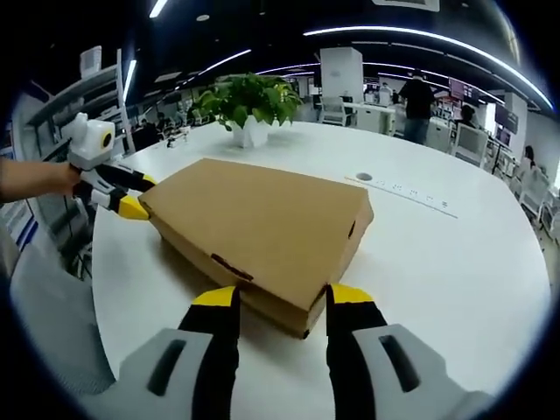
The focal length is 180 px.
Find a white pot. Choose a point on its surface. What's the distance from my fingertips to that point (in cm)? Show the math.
Where the fingertips would meet: at (295, 282), depth ~ 12.8 cm
White pot: at (251, 136), depth ~ 64.8 cm
Ahead = object depth - fingertip depth = 64.8 - 12.8 = 52.0 cm
Right of the fingertips ~ -11.9 cm
Down from the fingertips ~ -31.9 cm
Distance = sqrt(ahead**2 + right**2 + down**2) = sqrt(52.0**2 + (-11.9)**2 + (-31.9)**2) = 62.2 cm
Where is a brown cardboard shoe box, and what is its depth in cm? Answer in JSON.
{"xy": [276, 234], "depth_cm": 13.9}
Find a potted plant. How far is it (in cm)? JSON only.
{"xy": [246, 102], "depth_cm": 54.0}
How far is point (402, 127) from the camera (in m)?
2.094
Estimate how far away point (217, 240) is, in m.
0.140
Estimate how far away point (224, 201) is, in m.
0.185
